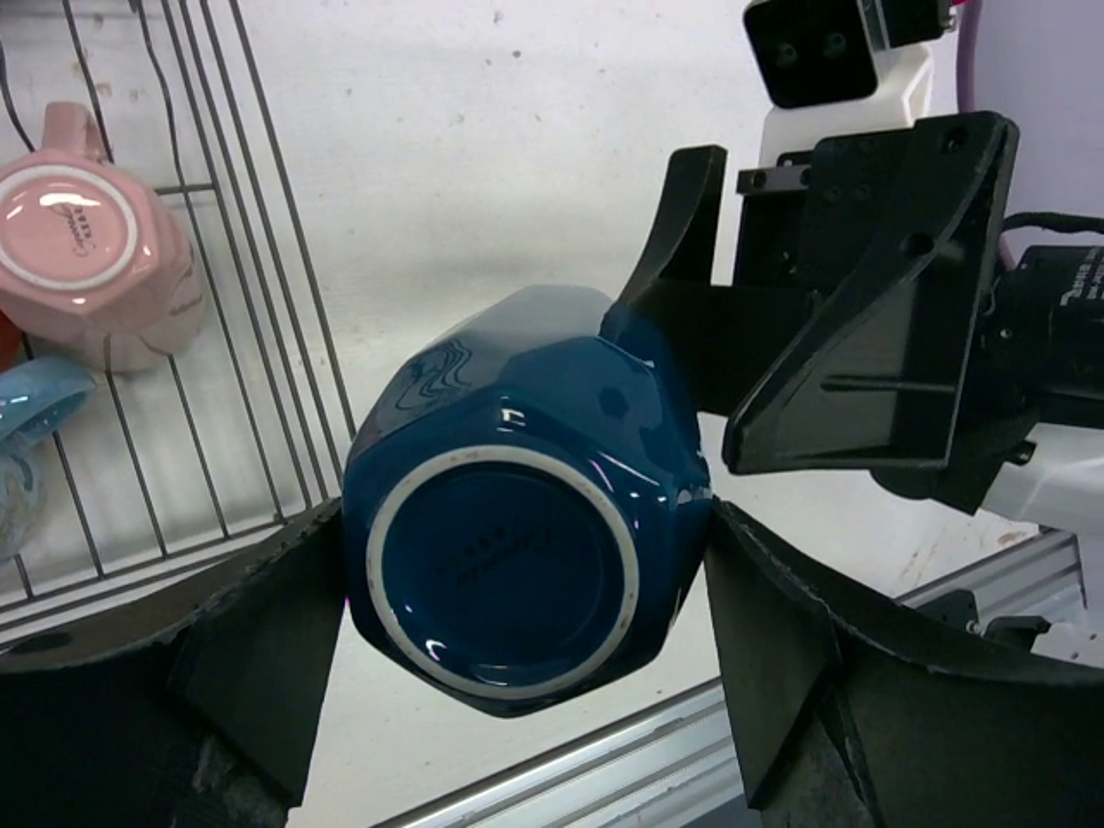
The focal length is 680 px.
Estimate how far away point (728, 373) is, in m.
0.227
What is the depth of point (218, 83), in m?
0.394
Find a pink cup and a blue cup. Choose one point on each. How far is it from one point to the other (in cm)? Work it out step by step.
Pink cup: at (95, 233), depth ≈ 25.2 cm
Blue cup: at (501, 597), depth ≈ 11.6 cm
Offset across the image ≈ 19.5 cm
Depth offset = 25.2 − 11.6 = 13.6 cm
Straight-line distance = √(offset across the image² + depth offset²) = √(19.5² + 13.6²) = 23.8 cm
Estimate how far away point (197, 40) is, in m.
0.390
